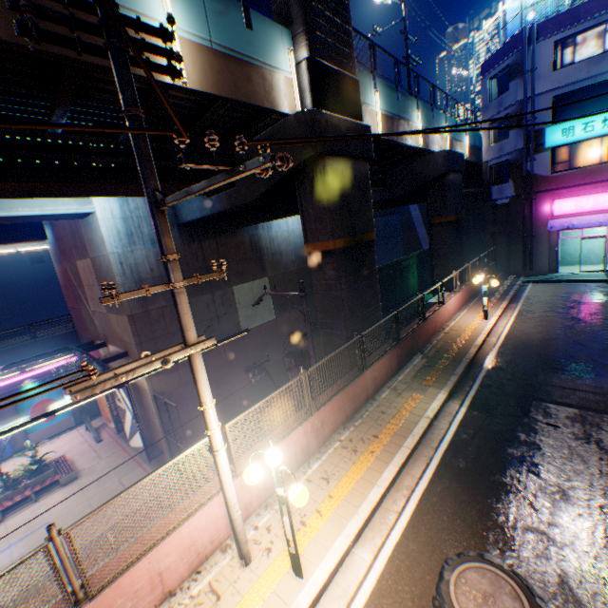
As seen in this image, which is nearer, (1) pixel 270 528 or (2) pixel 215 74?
(1) pixel 270 528

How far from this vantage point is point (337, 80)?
10594 mm

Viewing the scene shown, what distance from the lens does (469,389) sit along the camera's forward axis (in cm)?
984

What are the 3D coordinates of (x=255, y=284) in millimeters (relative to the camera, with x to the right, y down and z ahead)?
(-3274, -1303, 20344)

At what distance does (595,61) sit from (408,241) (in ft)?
125

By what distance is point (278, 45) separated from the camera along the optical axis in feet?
31.1

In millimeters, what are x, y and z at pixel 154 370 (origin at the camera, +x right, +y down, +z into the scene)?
(-6829, 3057, 13875)

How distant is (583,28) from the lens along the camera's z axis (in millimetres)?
17578

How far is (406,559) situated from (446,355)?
8070 mm

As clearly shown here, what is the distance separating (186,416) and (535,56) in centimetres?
3050

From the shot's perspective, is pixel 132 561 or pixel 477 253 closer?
pixel 132 561

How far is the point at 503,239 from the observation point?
78.7ft

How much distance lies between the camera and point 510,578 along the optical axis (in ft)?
15.6

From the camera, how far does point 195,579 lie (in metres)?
5.26

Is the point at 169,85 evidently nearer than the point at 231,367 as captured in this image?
Yes

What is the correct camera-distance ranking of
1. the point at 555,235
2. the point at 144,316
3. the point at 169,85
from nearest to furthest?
1. the point at 169,85
2. the point at 144,316
3. the point at 555,235

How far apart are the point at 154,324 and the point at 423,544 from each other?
14456 millimetres

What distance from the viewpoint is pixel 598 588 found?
447 centimetres

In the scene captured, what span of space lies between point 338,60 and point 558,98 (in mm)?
17994

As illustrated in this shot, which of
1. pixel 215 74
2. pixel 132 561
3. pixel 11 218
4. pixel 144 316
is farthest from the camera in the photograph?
pixel 144 316

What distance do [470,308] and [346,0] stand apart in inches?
590

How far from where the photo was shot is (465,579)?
4.83 m

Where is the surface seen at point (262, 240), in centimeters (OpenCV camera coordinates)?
(-281, -430, 2070)
